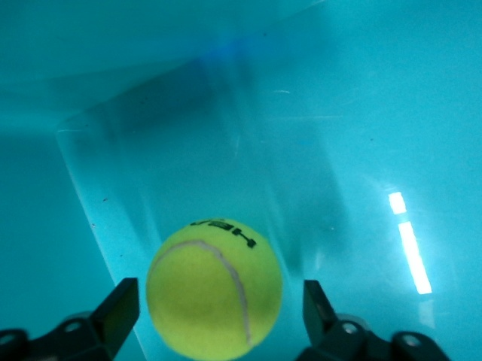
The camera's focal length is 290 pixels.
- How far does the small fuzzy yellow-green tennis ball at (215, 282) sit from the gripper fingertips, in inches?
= 1.9
